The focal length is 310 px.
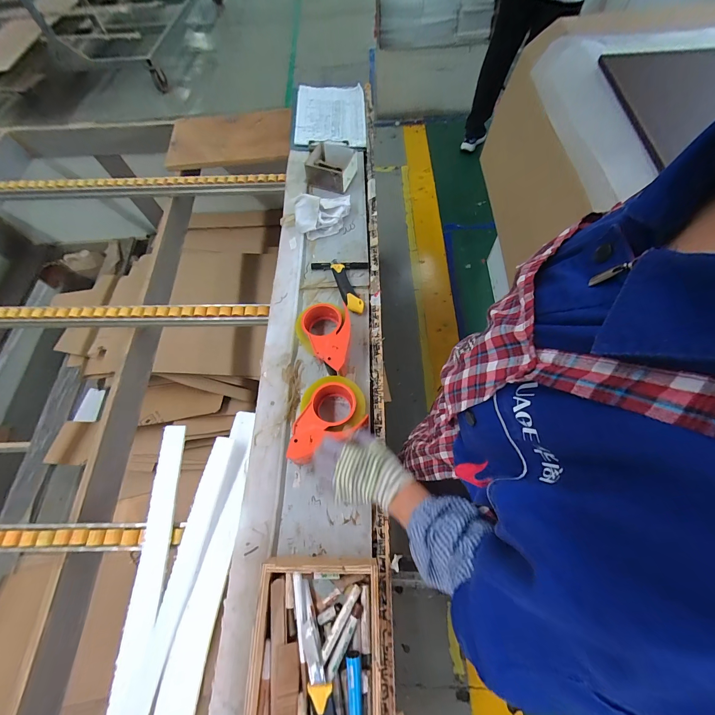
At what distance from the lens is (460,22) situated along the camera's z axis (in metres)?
1.779

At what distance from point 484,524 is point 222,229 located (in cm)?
161.2

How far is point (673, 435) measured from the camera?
134 millimetres

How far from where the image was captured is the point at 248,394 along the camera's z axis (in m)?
1.124

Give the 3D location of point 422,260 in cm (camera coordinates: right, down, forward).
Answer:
(37.2, -55.4, 177.4)

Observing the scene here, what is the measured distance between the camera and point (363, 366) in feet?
2.067

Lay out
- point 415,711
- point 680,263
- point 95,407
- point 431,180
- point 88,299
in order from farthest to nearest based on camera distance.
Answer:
1. point 431,180
2. point 88,299
3. point 95,407
4. point 415,711
5. point 680,263

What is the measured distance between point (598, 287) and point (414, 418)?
1204 millimetres

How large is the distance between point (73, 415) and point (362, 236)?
1450 mm

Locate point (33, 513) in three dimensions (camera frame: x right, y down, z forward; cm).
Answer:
(-113.9, 54.8, 109.1)

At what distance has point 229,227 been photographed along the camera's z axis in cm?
148.7

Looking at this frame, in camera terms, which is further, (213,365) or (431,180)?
(431,180)

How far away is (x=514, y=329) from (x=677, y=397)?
11.0 cm

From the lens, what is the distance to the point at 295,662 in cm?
43.1

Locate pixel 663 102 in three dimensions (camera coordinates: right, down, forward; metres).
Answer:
(1.159, -0.966, 1.174)

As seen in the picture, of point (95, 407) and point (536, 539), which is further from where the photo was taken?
point (95, 407)

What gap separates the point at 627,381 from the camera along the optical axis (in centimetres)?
16.1

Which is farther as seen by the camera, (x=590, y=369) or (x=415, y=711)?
(x=415, y=711)

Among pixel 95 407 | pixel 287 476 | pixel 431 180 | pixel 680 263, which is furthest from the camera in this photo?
pixel 431 180

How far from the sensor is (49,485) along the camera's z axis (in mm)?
1151

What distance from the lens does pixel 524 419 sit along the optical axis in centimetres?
21.3

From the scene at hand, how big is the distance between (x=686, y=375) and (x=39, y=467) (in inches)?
67.87

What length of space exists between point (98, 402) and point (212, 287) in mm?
744
